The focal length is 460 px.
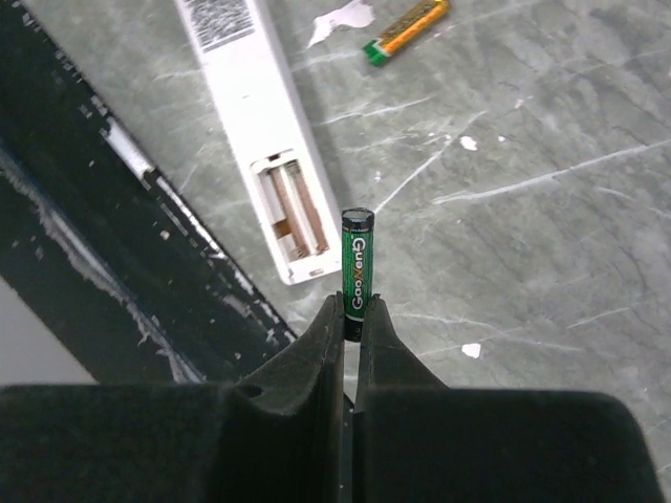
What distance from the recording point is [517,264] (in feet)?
0.723

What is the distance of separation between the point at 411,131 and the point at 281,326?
12.5cm

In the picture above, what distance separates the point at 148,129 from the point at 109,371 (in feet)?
0.466

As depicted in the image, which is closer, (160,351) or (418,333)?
(418,333)

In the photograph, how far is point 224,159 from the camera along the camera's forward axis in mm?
240

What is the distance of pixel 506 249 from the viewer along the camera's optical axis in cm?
22.0

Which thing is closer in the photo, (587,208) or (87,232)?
(587,208)

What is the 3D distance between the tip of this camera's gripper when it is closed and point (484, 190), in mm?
105

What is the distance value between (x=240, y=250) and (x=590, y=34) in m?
0.199

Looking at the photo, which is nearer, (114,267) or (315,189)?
(315,189)

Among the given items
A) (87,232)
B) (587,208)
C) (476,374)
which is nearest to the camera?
(587,208)

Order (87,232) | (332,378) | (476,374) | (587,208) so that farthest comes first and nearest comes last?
(87,232) > (476,374) > (587,208) > (332,378)

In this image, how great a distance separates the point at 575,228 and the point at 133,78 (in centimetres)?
23.5

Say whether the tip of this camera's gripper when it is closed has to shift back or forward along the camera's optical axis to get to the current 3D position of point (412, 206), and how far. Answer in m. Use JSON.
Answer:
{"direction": "forward", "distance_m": 0.076}

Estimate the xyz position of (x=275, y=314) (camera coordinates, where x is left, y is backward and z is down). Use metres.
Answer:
(0.032, -0.254, 0.035)

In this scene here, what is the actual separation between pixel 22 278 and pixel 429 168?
0.239m

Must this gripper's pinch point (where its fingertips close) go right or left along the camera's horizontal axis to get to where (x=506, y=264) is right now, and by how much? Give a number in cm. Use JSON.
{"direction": "right", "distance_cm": 7.9}

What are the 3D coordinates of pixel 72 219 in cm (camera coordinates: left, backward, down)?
(14.5, -26.4, -1.8)

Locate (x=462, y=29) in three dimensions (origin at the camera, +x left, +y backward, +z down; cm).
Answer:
(-5.8, -20.3, -10.2)

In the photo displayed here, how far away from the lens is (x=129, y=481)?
0.030 meters

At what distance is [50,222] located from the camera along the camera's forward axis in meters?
0.263

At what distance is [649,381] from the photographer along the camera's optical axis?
0.219m

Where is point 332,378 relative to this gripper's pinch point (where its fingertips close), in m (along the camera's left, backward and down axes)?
(0.008, 0.067, 0.005)

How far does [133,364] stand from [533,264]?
22.9 cm

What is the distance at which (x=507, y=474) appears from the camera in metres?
0.029

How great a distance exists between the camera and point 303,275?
0.738 ft

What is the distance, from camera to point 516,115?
206 millimetres
